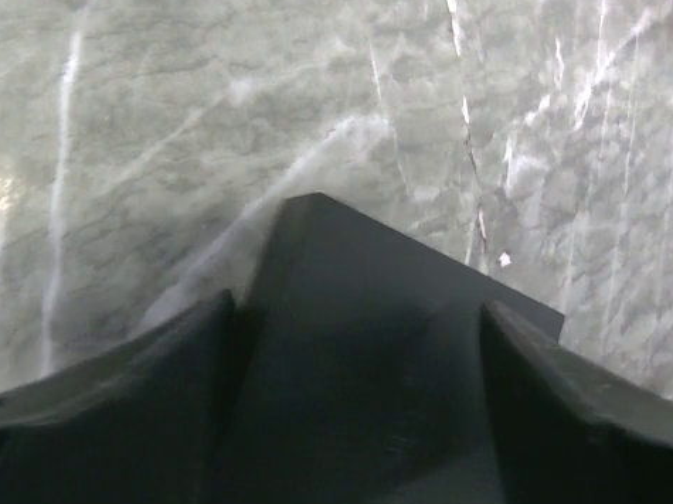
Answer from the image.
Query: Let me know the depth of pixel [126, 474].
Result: 3.7 in
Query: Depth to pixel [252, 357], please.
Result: 5.9 in
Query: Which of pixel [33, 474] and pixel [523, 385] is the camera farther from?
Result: pixel [523, 385]
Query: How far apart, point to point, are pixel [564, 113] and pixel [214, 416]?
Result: 6.9 in
